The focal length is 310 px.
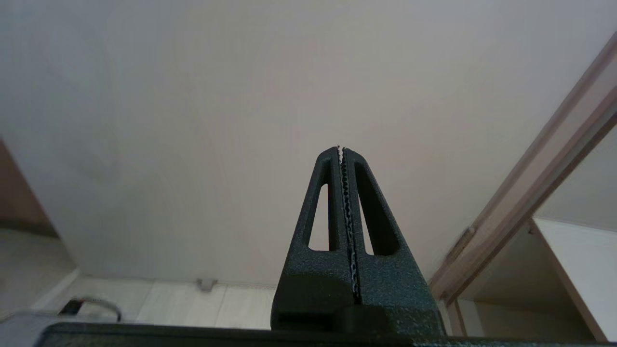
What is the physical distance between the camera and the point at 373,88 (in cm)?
46.9

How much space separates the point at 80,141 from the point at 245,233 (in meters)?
0.357

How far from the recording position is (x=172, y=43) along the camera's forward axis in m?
0.425

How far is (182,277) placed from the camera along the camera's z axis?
0.806 meters

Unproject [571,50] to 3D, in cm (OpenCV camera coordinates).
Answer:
(37.6, -17.9, 42.6)

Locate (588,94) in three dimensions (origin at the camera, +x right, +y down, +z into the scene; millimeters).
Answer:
(423, -124, 452)

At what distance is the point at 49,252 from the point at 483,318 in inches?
45.41

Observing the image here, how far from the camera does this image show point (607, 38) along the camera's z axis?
0.414m

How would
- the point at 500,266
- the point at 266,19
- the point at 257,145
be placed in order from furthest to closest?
the point at 500,266
the point at 257,145
the point at 266,19

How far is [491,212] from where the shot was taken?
0.635 m

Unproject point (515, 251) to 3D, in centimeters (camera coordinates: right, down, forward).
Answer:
(46.5, 16.9, 67.5)

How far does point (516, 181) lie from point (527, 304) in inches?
17.79

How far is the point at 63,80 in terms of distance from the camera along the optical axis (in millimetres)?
459

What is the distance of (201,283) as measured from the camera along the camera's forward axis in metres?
0.785

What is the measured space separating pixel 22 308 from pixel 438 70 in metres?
0.993

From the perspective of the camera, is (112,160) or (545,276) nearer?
(112,160)

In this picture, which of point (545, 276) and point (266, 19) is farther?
point (545, 276)

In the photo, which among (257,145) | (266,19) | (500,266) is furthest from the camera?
(500,266)

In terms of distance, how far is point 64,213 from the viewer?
64.4 centimetres

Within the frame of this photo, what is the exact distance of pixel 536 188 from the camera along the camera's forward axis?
22.74 inches

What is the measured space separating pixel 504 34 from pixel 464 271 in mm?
580

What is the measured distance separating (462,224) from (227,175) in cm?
51.8

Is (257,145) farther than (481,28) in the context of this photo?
Yes
